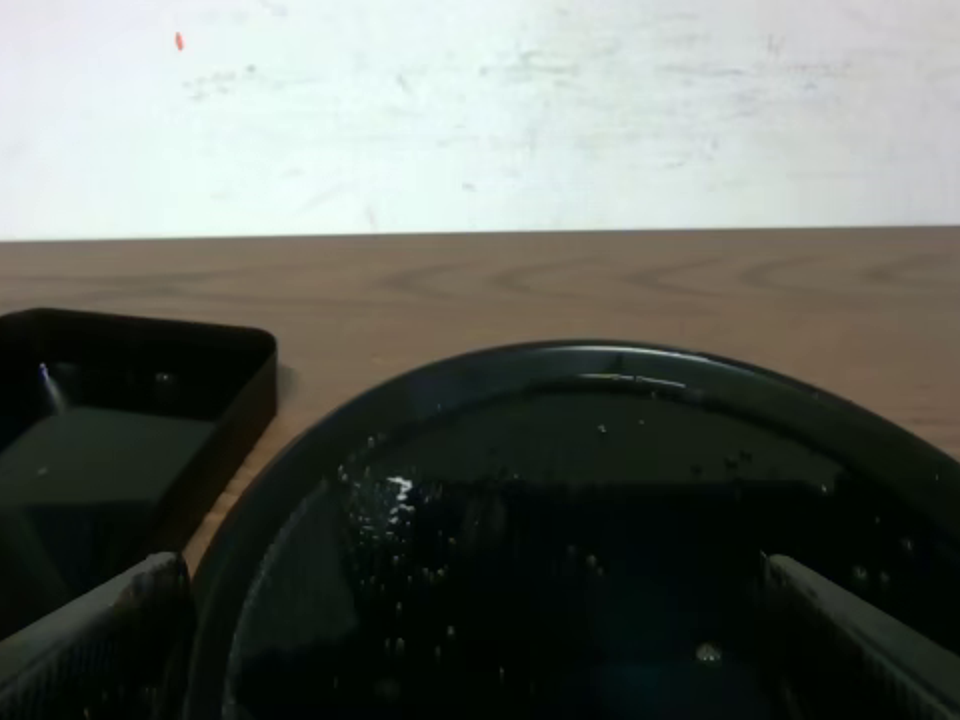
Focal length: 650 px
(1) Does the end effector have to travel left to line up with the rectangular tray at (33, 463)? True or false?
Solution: True
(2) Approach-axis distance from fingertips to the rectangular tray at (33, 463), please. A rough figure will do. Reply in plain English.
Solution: The forward distance from the fingertips along the gripper's pointing direction to the rectangular tray at (33, 463) is 22 cm.
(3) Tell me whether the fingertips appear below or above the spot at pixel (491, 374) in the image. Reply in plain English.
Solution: The fingertips appear below the spot at pixel (491, 374) in the image.
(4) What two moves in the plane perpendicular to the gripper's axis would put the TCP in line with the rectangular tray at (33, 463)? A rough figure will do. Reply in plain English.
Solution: To center the rectangular tray at (33, 463) on the tool axis, the gripper moves 24 cm to the left and 13 cm down.
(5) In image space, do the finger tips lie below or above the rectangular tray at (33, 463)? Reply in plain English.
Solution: In the picture, the finger tips are below the rectangular tray at (33, 463).
